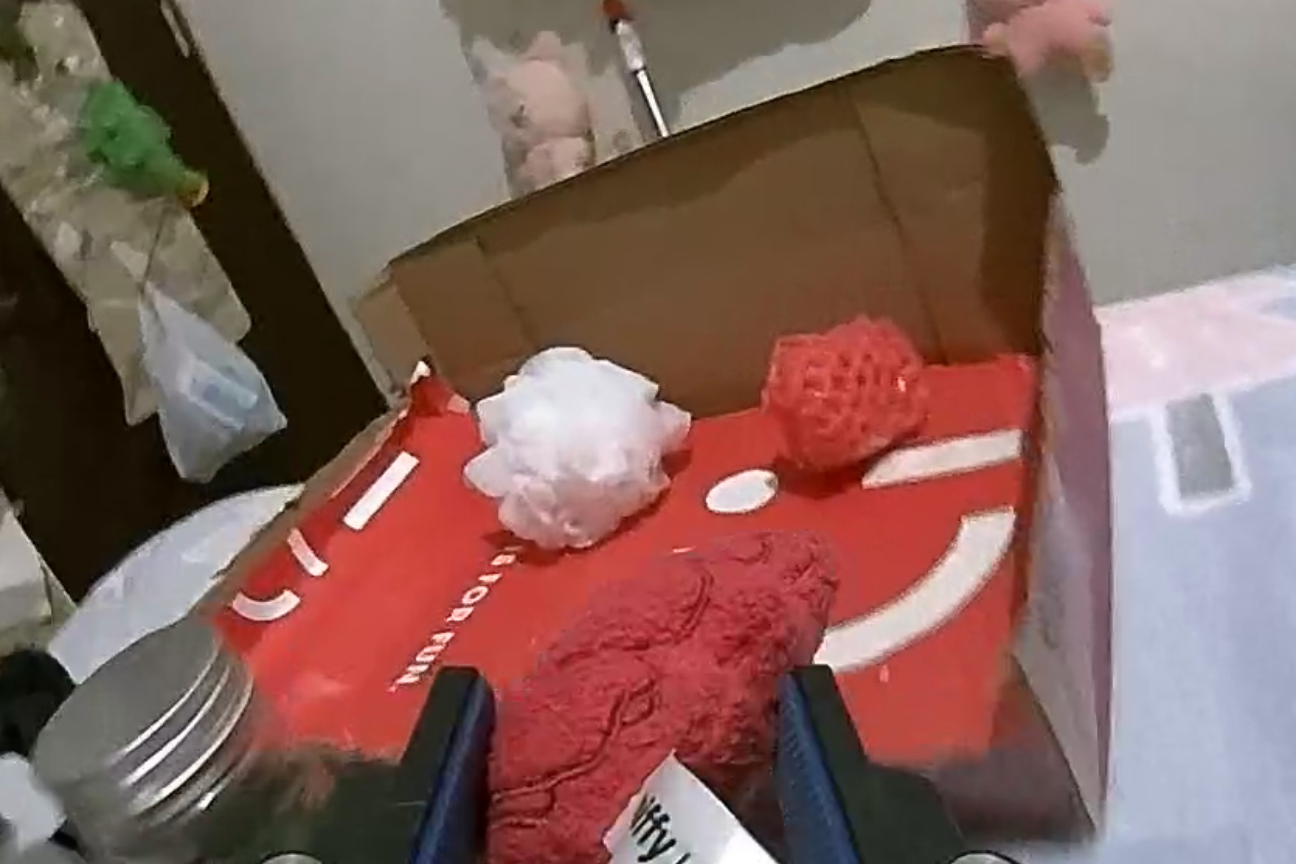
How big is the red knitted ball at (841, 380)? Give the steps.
Physical size ~ 5.4 cm
Opposite edges: (828, 330), (862, 463)
Size in pixels = sqrt((862 - 828)**2 + (463 - 330)**2) = 137 px
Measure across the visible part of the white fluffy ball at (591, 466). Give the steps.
Physical size ~ 8.6 cm
Opposite edges: (512, 374), (634, 517)
Size in pixels = sqrt((634 - 512)**2 + (517 - 374)**2) = 188 px
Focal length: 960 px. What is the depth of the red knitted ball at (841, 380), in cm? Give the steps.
Depth = focal length * physical size / size in pixels = 960 * 5.4 / 137 = 37.8 cm
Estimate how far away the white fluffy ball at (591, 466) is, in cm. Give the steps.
Depth = focal length * physical size / size in pixels = 960 * 8.6 / 188 = 43.9 cm
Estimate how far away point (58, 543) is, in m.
1.29
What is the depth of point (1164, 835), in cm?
18.1
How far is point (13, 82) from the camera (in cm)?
129.0
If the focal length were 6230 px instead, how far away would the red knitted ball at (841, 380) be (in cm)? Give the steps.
Depth = focal length * physical size / size in pixels = 6230 * 5.4 / 137 = 245.6 cm
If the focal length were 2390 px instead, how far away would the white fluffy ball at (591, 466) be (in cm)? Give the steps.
Depth = focal length * physical size / size in pixels = 2390 * 8.6 / 188 = 109.3 cm
